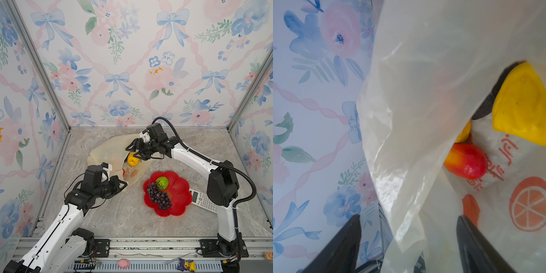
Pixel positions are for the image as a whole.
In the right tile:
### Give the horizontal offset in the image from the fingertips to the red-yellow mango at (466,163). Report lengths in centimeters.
8.3 cm right.

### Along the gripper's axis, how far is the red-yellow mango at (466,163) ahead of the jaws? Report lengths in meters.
0.113 m.

